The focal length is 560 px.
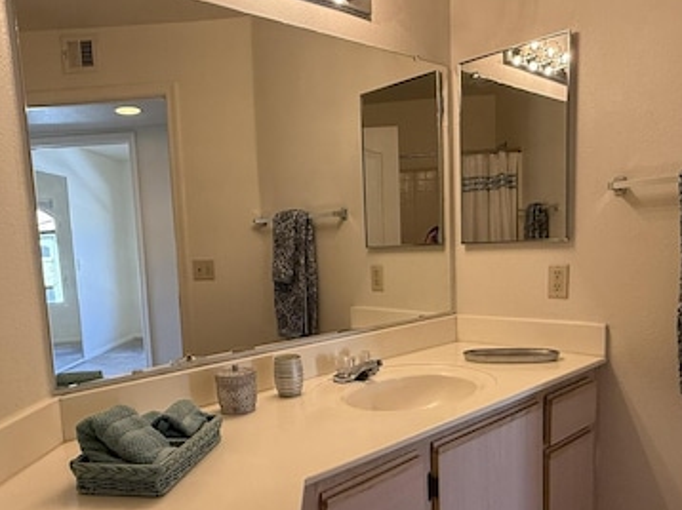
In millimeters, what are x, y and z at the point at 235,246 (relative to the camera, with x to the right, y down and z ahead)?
(-297, -17, 1555)

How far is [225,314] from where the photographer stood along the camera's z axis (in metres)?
1.54

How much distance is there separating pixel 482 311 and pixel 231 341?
106 cm

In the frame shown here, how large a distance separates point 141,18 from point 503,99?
4.14ft

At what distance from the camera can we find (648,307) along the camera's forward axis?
179 cm

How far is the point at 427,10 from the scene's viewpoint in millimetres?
2178

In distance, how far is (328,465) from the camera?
1.03 m

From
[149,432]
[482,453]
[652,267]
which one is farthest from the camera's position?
[652,267]

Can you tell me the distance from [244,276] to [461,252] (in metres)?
0.99

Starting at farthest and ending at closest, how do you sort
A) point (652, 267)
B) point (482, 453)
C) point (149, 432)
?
point (652, 267) > point (482, 453) > point (149, 432)

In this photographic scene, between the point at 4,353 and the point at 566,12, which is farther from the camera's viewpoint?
the point at 566,12

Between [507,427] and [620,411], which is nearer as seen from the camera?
[507,427]

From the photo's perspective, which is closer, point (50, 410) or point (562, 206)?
point (50, 410)

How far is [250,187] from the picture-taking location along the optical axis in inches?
62.4

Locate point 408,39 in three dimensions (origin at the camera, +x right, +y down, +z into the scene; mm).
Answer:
(231, -753, 2111)

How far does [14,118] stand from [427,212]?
1.42 meters

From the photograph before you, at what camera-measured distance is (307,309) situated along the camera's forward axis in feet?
5.70

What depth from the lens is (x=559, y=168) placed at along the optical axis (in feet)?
6.50

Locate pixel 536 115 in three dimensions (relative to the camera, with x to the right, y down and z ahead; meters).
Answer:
(0.66, -0.46, 2.02)

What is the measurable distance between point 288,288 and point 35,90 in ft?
2.70

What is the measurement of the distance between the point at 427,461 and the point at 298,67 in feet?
3.87

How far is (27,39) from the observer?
120cm

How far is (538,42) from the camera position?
2.02 meters
